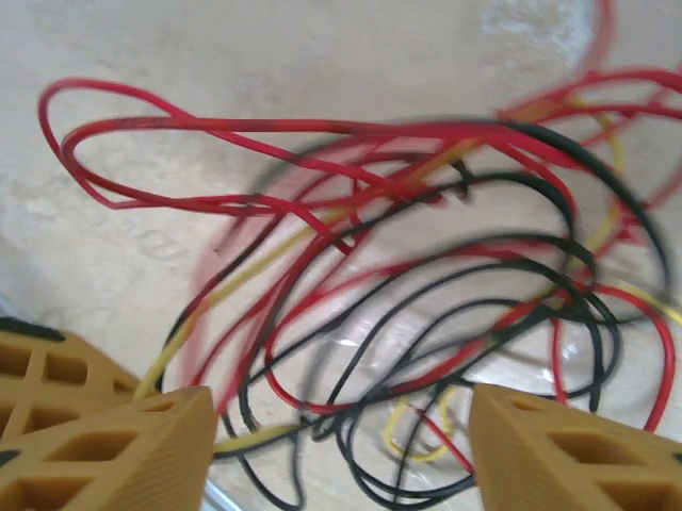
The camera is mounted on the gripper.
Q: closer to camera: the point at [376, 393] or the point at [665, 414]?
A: The closer one is the point at [665, 414].
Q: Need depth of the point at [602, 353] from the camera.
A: Its depth is about 16.1 centimetres.
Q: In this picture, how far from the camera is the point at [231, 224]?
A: Around 24.7 centimetres.
